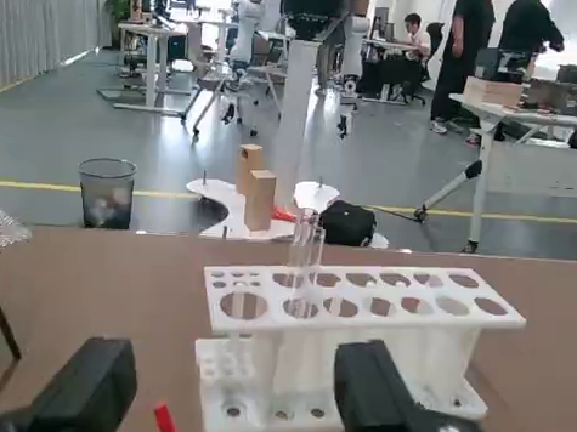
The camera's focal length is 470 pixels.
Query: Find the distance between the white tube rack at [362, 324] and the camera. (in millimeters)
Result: Looks like 304 millimeters.
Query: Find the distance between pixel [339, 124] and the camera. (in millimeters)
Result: Looks like 2187 millimeters.
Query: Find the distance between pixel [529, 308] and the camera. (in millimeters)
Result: Looks like 543 millimeters.
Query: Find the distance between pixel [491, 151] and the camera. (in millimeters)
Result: Looks like 2292 millimeters.
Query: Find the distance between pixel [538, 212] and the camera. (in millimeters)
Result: Looks like 3191 millimeters.
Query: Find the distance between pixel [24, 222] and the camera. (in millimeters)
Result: Looks like 2080 millimeters.
